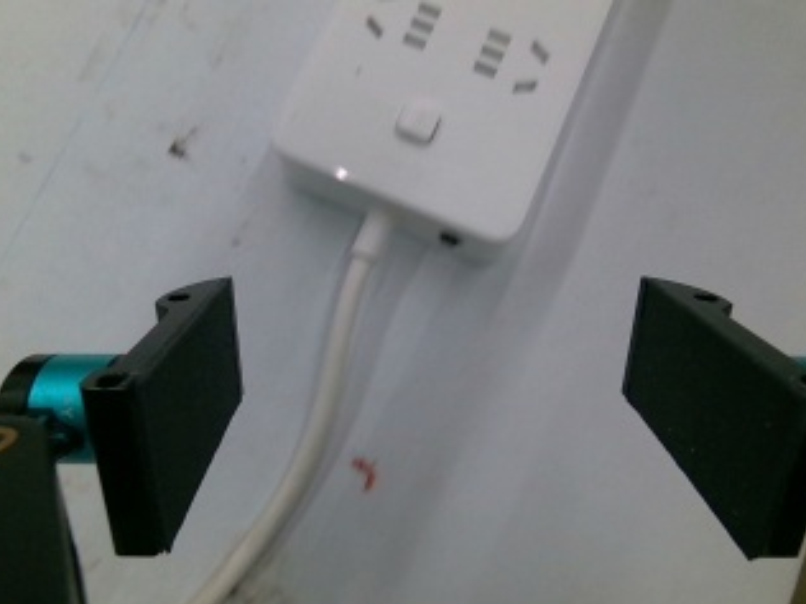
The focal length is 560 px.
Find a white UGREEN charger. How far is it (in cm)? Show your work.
Location: (439, 82)
Edge pixels: (317, 43), (558, 135)
Size in pixels = √((558 − 317)² + (135 − 43)²) = 258 px
Actual size ≈ 8.4 cm
Distance from the camera = focal length × actual size ÷ size in pixels = 560 × 8.4 ÷ 258 = 18.2 cm
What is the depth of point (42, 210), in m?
0.205
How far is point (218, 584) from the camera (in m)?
0.180
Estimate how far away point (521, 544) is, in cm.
18.4
